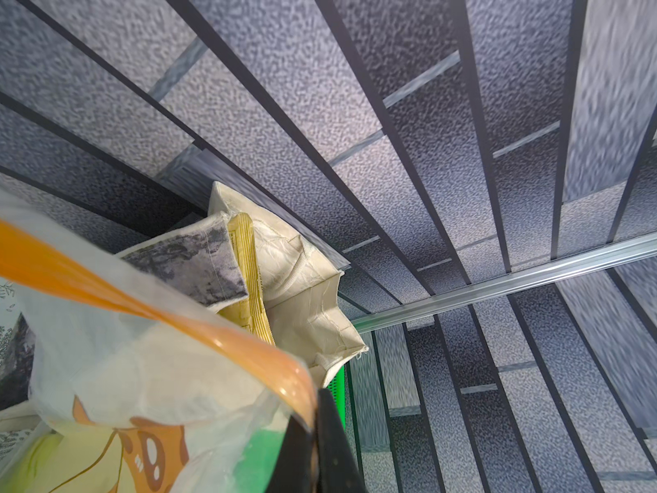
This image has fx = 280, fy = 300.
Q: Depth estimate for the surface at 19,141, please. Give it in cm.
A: 25.2 centimeters, roughly.
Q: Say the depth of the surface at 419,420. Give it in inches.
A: Its depth is about 26.2 inches.
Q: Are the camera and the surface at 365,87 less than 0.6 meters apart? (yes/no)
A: Yes.
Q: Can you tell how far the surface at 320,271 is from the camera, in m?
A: Roughly 0.466 meters from the viewpoint.
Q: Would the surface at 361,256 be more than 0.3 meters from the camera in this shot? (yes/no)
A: Yes.
